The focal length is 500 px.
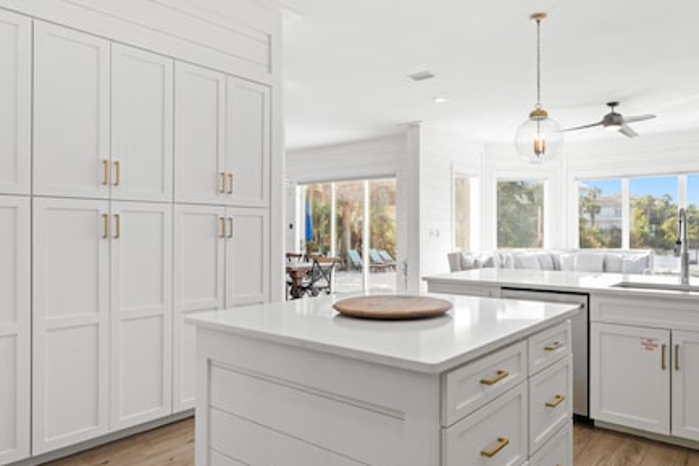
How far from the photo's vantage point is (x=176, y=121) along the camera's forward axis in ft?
10.1

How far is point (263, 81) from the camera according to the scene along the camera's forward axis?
11.4ft

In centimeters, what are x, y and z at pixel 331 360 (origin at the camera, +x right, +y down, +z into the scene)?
(-4, 37, 147)

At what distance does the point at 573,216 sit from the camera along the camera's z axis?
8093 millimetres

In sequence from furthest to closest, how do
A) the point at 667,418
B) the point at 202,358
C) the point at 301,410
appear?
the point at 667,418
the point at 202,358
the point at 301,410

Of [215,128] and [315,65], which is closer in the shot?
[215,128]

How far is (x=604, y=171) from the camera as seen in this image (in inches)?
305

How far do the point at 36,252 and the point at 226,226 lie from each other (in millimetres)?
1022

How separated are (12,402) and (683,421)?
10.7 ft

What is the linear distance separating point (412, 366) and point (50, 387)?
216cm

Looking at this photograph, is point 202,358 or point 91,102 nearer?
point 202,358

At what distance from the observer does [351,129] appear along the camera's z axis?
745 cm

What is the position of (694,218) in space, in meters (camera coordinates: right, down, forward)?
(5.18, -0.22, 6.99)

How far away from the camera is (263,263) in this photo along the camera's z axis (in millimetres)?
3502

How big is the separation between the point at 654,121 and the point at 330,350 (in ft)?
22.3

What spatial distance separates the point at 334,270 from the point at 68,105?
586 cm

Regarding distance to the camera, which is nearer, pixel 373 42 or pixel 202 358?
pixel 202 358

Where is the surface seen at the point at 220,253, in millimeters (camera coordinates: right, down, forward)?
(-795, 131, 3278)

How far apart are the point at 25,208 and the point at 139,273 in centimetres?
63

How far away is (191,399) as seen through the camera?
3183 millimetres

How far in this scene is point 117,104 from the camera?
2.83m

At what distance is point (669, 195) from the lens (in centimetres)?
725

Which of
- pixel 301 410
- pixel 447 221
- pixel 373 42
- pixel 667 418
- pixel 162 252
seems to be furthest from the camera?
pixel 447 221
